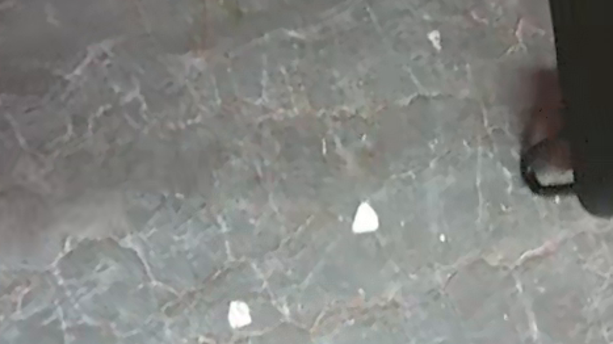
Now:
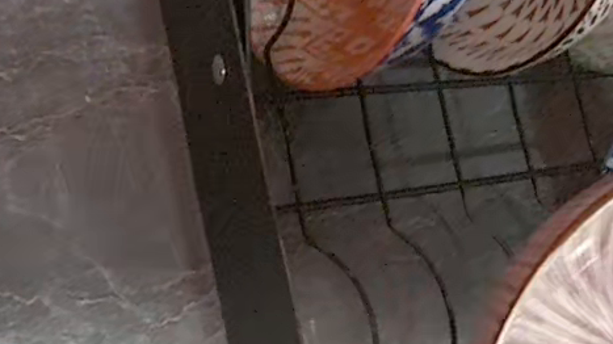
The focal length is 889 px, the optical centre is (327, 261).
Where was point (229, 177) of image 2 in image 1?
out of view
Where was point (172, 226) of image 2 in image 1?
out of view
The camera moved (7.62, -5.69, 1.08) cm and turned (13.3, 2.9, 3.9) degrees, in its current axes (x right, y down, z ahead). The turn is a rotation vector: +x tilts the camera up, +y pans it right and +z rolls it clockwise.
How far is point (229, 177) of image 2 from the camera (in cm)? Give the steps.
Match in image 1: out of view, so can't triangulate
Depth by eye ≈ 25.9 cm
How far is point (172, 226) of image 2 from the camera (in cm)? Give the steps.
Match in image 1: out of view, so can't triangulate
Depth by eye ≈ 30.4 cm
